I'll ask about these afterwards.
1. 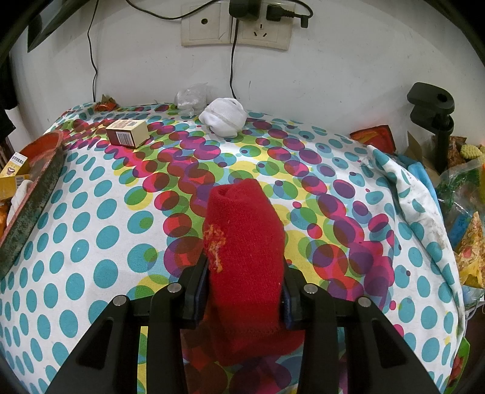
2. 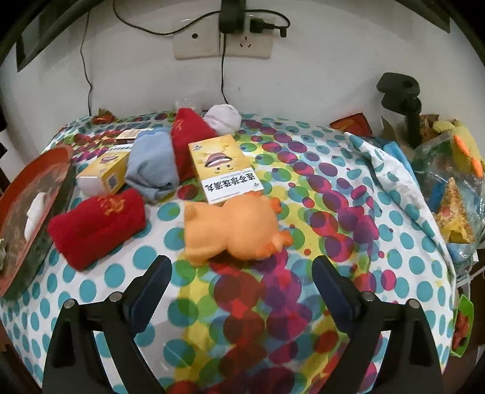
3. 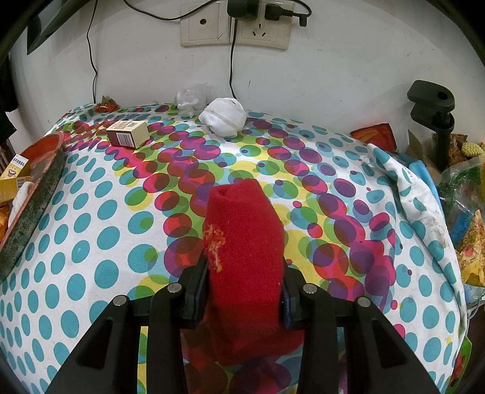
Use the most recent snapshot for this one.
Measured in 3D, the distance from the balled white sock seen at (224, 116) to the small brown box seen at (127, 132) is 12 cm.
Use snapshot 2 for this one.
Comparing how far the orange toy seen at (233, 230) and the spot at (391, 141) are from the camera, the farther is the spot at (391, 141).
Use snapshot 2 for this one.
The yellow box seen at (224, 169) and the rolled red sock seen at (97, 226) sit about 13 cm from each other.
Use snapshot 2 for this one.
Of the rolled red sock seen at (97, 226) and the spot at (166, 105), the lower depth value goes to the rolled red sock seen at (97, 226).
